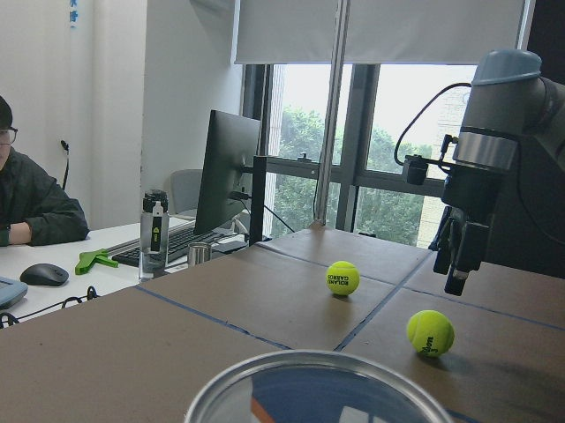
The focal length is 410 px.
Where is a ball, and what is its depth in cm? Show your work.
Location: (430, 332)
Edge pixels: (412, 344), (449, 320)
Span in pixels = √((449 − 412)² + (344 − 320)²) = 44 px
Actual span ≈ 6.5 cm
Distance = focal length × actual span / span in pixels = 410 × 6.5 / 44 = 60.6 cm
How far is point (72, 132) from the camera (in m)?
2.38
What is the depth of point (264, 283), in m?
0.85
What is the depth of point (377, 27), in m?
2.42
